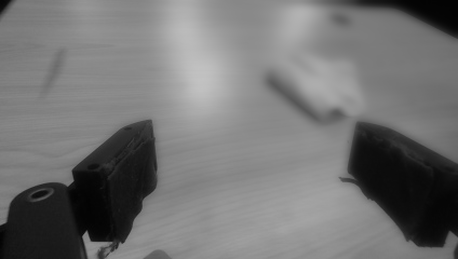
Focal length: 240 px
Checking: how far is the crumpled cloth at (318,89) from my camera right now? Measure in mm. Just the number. 242
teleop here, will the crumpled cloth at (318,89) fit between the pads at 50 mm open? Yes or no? no
